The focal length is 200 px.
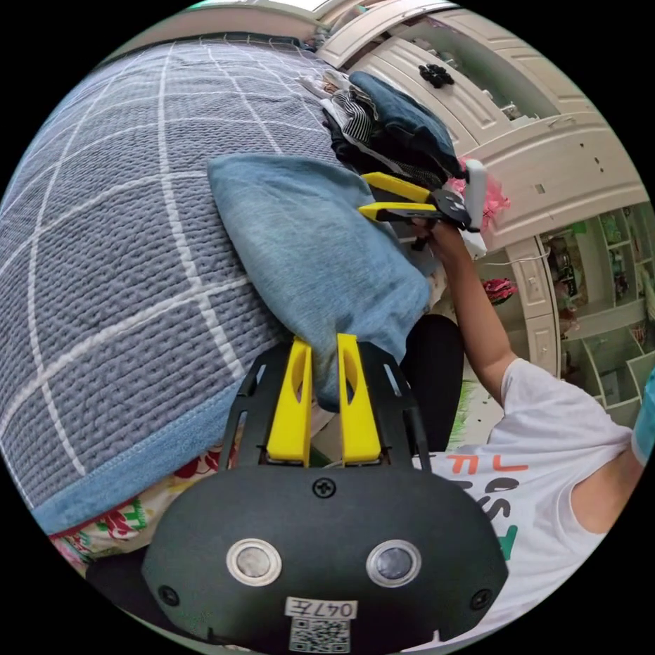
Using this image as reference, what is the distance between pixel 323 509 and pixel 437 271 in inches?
22.74

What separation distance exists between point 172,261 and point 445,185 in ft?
2.191

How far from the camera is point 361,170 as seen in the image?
36.2 cm

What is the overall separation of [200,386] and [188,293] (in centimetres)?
7.8

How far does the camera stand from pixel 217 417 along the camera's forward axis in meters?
0.130

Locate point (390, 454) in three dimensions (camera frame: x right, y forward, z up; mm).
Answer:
(22, 58, -44)

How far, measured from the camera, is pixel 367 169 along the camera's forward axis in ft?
1.206

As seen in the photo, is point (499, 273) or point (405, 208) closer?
point (405, 208)

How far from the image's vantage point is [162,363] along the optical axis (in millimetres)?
119

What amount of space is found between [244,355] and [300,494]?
135 millimetres

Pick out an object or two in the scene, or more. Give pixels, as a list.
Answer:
- folded blue jeans [312, 246]
- white shirt [549, 449]
- gray checked bedspread [122, 224]

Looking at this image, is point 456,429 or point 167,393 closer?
point 167,393

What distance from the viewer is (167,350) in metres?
0.123

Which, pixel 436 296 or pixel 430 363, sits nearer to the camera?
pixel 430 363

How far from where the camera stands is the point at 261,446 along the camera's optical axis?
0.061 metres

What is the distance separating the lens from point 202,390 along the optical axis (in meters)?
0.132

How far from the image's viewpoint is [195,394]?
129 mm

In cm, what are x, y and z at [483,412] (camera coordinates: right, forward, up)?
(93.9, 89.7, -50.0)
